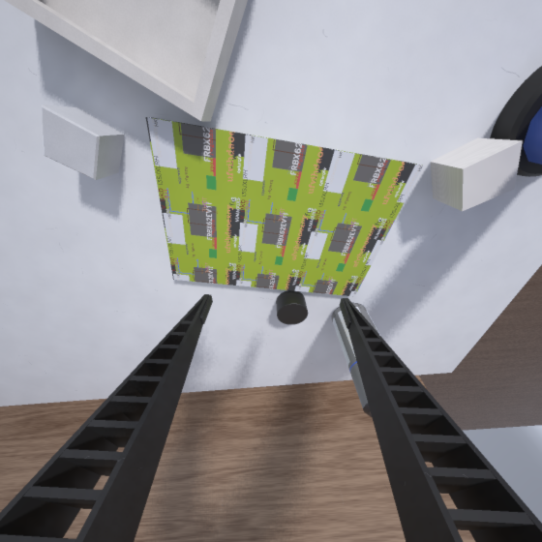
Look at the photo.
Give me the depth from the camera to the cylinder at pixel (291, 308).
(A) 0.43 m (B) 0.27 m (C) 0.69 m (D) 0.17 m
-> (B)
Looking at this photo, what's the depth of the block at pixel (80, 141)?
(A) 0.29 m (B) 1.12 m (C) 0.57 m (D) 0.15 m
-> (D)
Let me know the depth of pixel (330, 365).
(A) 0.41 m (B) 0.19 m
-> (A)
